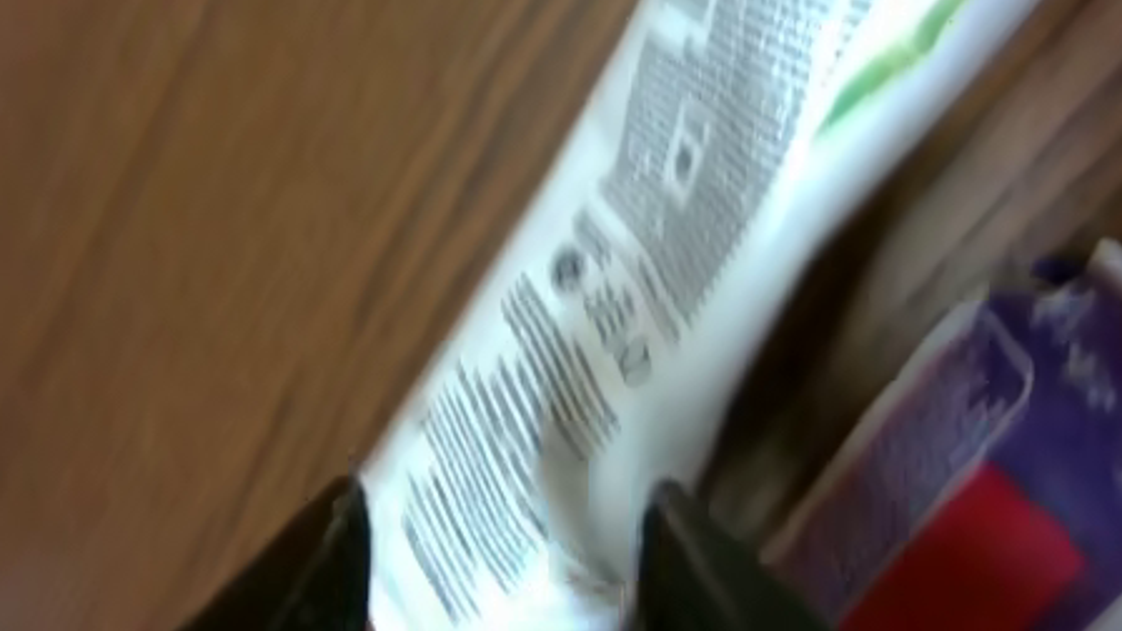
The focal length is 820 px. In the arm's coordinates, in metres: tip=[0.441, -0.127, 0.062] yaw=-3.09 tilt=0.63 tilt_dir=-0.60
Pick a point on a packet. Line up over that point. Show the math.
Packet: pixel (1050, 527)
Spot straight below the gripper: (689, 386)
Error right in the picture: about 0.054 m
Error up in the picture: about 0.006 m (measured parallel to the ground, though from here the point appears below the landing spot)
Picture right, in the arm's axes = (cos(yaw), sin(yaw)) = (cos(-3.09), sin(-3.09)) = (-0.999, -0.052)
Picture up, in the arm's axes = (-sin(yaw), cos(yaw)) = (0.052, -0.999)
Move = error right * picture right + error up * picture up = 0.054 * (-0.999, -0.052) + 0.006 * (0.052, -0.999) = (-0.054, -0.009) m
Goal = tip + move = (0.441, -0.127) + (-0.054, -0.009) = (0.387, -0.136) m
Distance to move = sqrt((-0.054)^2 + (-0.009)^2) = 0.055 m
Lined up to begin with (within 0.02 m)? 0.055 >= 0.02, so no
